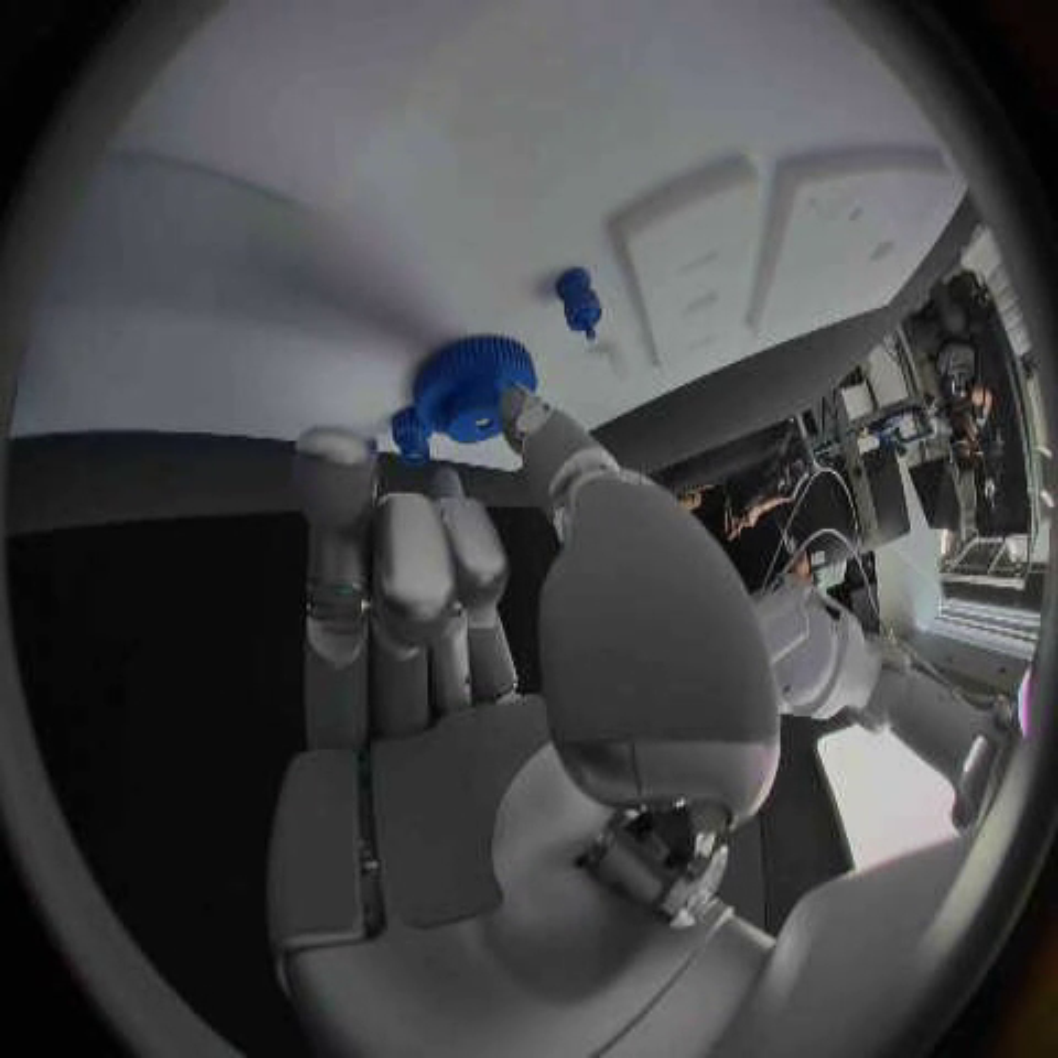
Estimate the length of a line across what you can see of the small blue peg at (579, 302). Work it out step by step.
True size ≈ 2.4 cm
Endpoints: (567, 270), (593, 341)
Size in the image = √((593 - 567)² + (341 - 270)²) = 76 px
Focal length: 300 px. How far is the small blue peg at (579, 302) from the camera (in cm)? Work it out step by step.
Depth = focal length · true size / size in the image = 300 · 2.4 / 76 = 9.5 cm
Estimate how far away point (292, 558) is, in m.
0.415
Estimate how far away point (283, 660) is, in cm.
37.6
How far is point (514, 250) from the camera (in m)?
0.080
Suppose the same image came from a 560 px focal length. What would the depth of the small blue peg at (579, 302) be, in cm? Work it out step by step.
Depth = focal length · true size / size in the image = 560 · 2.4 / 76 = 17.7 cm
